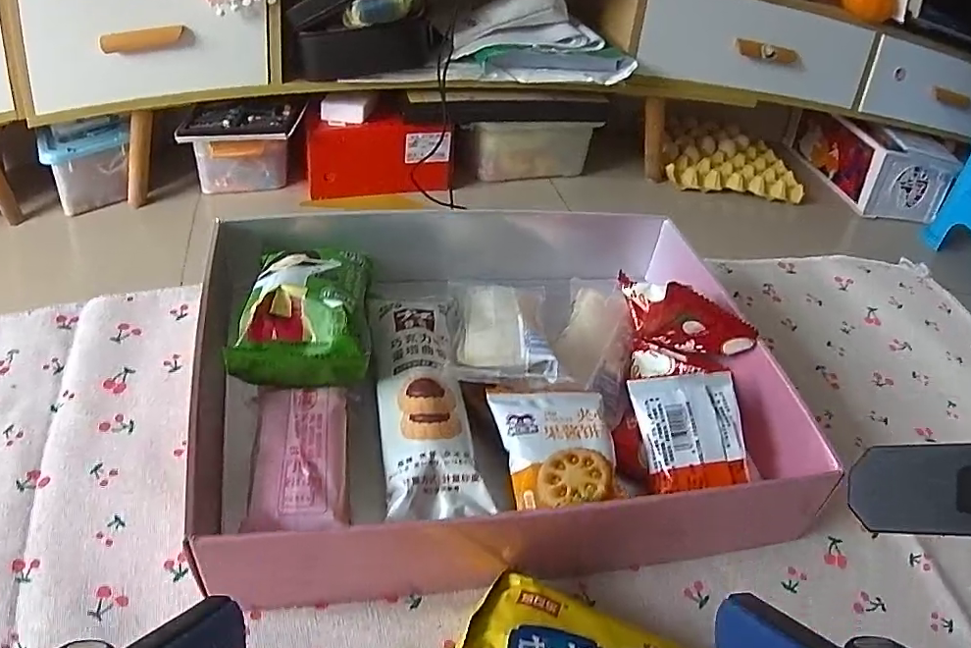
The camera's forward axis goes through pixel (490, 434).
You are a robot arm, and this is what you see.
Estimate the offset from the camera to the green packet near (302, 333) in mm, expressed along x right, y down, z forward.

-67, -37, 271

